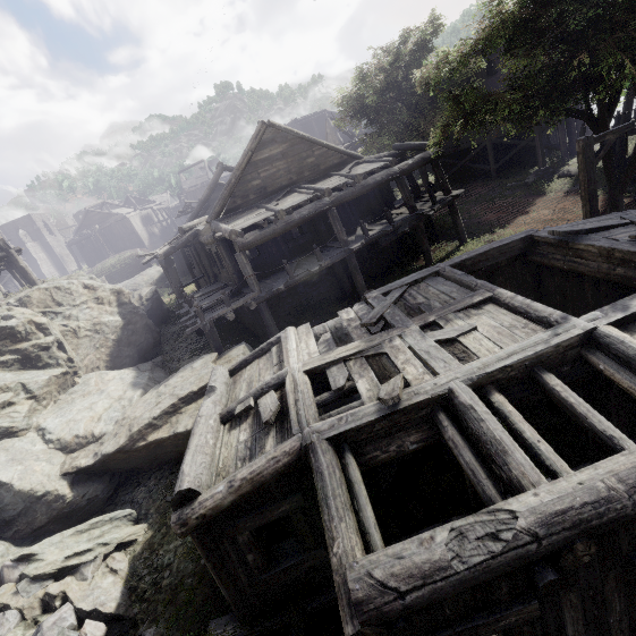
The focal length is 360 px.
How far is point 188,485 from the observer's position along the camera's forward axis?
5596 mm

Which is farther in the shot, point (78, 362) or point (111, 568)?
point (78, 362)

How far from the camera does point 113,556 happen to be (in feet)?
28.1

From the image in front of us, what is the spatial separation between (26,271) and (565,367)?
26626mm

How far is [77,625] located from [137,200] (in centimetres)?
7186

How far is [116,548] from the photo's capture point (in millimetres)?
8864

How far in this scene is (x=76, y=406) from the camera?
42.2 ft

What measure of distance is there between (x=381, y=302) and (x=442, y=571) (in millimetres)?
6376

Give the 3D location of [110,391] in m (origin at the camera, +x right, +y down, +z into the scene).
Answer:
(-7.81, 2.76, 13.49)

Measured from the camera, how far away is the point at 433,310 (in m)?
7.67

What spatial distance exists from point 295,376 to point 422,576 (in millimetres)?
4228

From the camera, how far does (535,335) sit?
5.68m

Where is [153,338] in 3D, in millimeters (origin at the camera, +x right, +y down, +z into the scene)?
(-9500, 1167, 20783)

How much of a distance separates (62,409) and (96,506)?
4303 millimetres

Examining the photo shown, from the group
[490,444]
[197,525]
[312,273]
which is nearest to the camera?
[490,444]

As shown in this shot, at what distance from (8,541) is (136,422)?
417 cm

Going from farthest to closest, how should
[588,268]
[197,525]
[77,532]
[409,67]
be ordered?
[409,67]
[77,532]
[588,268]
[197,525]

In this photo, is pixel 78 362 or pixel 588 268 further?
pixel 78 362

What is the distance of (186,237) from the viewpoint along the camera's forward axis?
19.7 m

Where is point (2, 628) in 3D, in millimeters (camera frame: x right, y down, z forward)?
(-6343, 6243, 7101)

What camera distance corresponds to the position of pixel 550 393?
5058mm

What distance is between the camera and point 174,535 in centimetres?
885

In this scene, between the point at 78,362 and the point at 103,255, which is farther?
the point at 103,255
